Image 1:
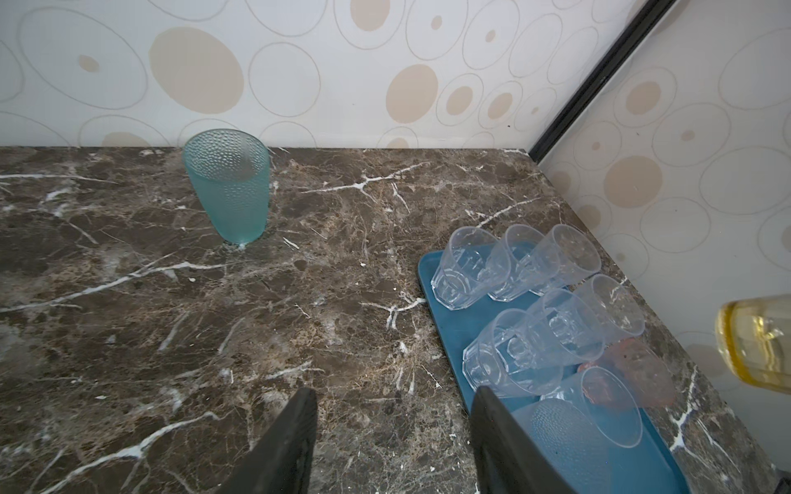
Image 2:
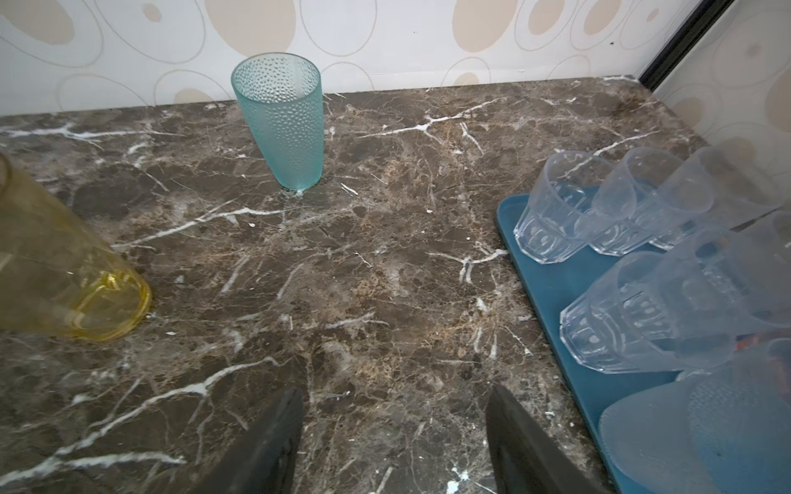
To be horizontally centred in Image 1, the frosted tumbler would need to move right.
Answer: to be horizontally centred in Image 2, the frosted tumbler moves right.
